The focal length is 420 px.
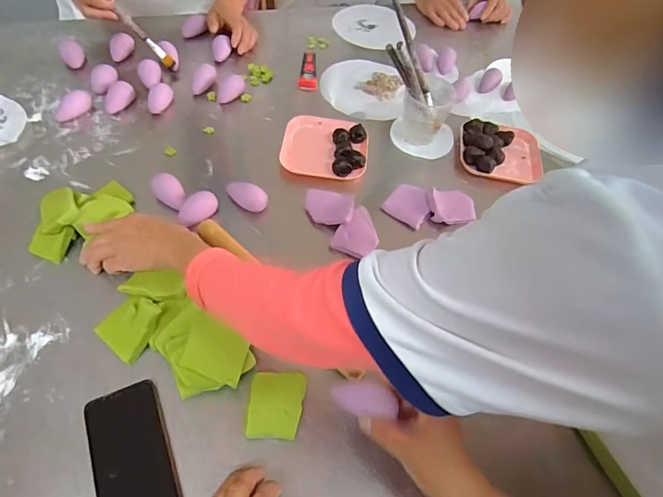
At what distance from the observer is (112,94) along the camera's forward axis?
0.756m

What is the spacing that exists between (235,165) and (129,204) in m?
0.178

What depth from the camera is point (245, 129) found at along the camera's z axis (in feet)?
2.502

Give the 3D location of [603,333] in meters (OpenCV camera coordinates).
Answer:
(0.123, 0.038, 0.190)

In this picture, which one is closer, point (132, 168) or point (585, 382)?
point (585, 382)

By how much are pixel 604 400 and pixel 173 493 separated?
0.406 m

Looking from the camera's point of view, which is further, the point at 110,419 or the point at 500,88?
the point at 500,88

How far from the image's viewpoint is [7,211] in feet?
2.037

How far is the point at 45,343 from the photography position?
0.512 metres

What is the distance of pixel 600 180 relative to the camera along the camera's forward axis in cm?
19.2

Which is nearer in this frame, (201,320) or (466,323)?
(466,323)

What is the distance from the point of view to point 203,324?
47.4 cm

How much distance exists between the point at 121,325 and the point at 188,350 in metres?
0.103

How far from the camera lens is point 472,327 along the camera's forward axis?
0.230 meters

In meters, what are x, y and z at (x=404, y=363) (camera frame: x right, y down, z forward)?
(0.045, 0.071, 0.262)

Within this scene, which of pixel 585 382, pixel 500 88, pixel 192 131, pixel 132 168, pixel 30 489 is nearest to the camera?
pixel 585 382

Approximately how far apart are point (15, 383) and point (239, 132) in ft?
1.632

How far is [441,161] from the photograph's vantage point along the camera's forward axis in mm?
786

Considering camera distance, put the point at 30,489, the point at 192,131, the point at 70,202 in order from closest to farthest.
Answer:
1. the point at 30,489
2. the point at 70,202
3. the point at 192,131

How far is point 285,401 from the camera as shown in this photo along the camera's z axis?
473 millimetres

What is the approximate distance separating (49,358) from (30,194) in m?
0.281

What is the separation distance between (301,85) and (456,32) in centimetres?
52.1

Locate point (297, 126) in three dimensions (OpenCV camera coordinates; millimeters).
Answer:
(-62, -224, 770)
